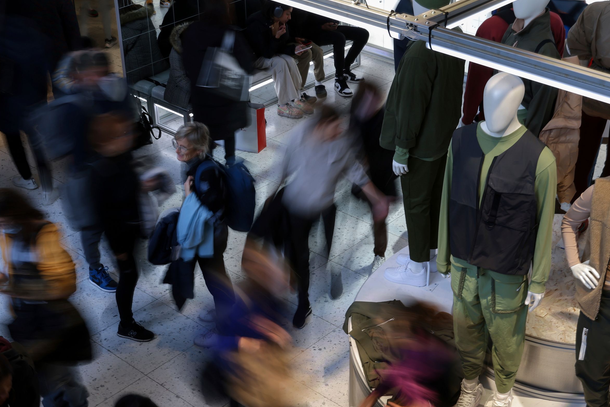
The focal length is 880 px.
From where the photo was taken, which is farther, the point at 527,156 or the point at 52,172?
the point at 52,172

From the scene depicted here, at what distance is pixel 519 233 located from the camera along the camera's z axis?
3.77 meters

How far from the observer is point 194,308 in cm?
581

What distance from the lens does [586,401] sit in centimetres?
423

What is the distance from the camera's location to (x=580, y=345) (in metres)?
4.12

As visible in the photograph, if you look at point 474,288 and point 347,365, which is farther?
point 347,365

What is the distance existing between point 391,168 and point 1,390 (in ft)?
10.1

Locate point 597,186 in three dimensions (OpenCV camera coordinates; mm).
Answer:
(1234, -70, 3776)

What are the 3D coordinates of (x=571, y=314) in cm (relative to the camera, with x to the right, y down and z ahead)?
(138, 58, 460)

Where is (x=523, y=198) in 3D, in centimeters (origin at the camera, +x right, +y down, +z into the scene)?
(91, -2, 373)

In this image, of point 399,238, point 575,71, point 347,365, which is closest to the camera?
point 575,71

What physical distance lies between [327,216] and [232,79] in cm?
147

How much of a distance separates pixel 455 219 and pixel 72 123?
8.38ft

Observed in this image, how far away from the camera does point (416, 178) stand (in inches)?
201

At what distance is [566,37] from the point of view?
5845mm

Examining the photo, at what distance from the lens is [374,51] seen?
9.78m

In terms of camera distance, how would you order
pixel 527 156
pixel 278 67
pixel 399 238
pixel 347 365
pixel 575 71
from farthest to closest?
pixel 278 67 → pixel 399 238 → pixel 347 365 → pixel 527 156 → pixel 575 71

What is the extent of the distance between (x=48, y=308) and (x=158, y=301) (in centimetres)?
170

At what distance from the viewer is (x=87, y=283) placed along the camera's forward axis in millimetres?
6026

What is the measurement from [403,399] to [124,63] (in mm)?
5352

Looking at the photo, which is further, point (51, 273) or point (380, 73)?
point (380, 73)

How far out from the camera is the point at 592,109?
5.52 meters

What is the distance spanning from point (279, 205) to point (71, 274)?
49.4 inches
